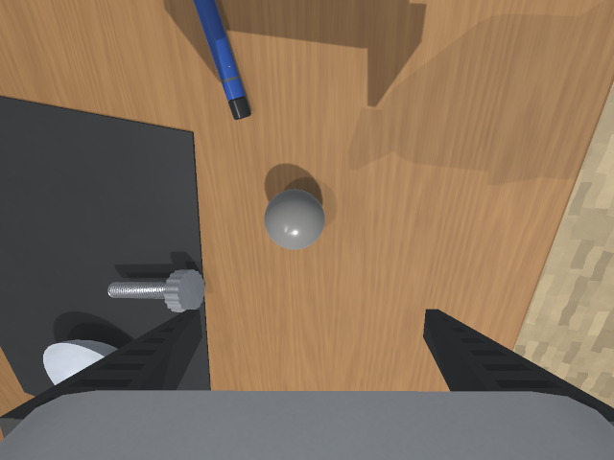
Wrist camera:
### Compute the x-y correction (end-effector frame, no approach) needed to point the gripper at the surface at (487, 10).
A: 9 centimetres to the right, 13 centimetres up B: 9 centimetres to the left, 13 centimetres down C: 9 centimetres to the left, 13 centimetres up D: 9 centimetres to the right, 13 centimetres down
A

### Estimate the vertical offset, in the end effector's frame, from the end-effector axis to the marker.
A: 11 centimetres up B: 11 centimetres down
A

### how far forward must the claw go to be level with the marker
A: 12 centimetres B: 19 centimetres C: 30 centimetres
A

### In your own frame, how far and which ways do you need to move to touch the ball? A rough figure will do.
1 centimetre to the left, 2 centimetres up, 10 centimetres forward

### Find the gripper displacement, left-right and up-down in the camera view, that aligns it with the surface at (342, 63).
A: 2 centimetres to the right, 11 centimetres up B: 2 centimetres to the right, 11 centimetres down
A

